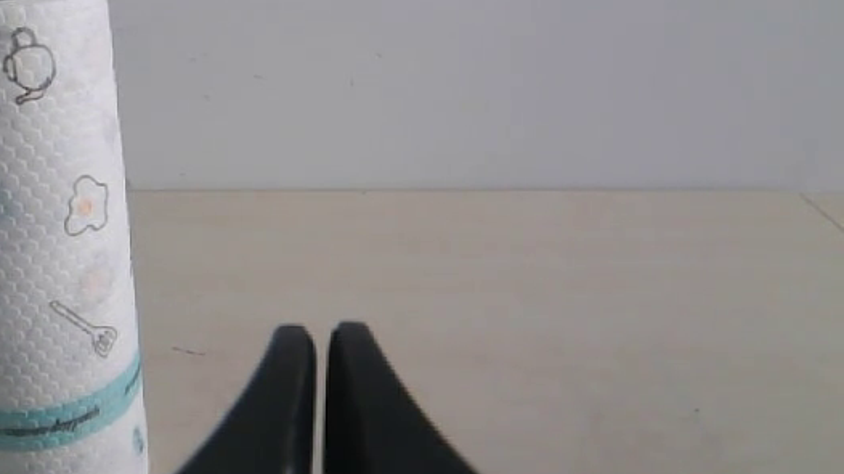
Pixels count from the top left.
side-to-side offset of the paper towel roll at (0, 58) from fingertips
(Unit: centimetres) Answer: left: 11.2
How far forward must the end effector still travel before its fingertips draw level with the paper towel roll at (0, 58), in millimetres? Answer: 175
